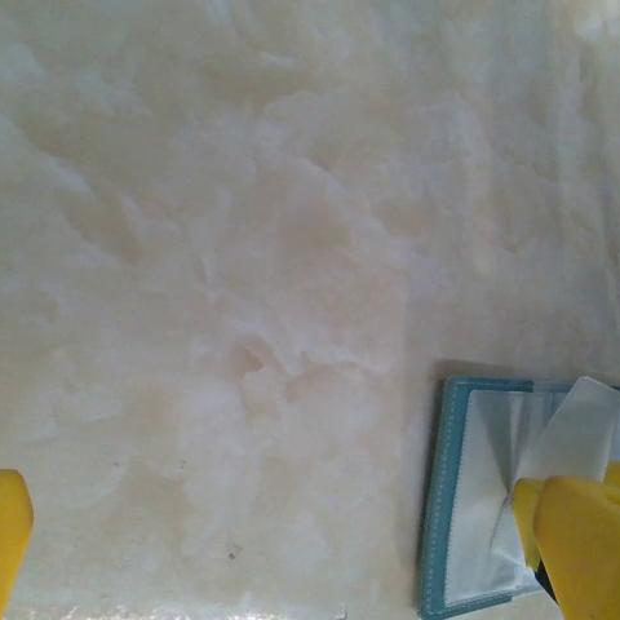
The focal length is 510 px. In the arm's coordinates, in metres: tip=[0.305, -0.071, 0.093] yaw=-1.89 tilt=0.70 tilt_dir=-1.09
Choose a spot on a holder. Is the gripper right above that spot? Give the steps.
Holder: at (454, 517)
Where the gripper would land: (157, 425)
Offset right in the image ≈ 0.125 m
Offset up in the image ≈ -0.049 m
Image right, in the arm's axes = (cos(yaw), sin(yaw)) = (cos(-1.89), sin(-1.89)) = (-0.314, -0.949)
Image up, in the arm's axes = (-sin(yaw), cos(yaw)) = (0.949, -0.314)
Move = offset right · image right + offset up · image up = 0.125 · (-0.314, -0.949) + (-0.049) · (0.949, -0.314) = (-0.086, -0.103) m
New position = tip + move = (0.305, -0.071) + (-0.086, -0.103) = (0.219, -0.174) m
Distance to move = √((-0.086)² + (-0.103)²) = 0.134 m
Lined up (within 0.02 m)? 0.134 ≥ 0.02, so no
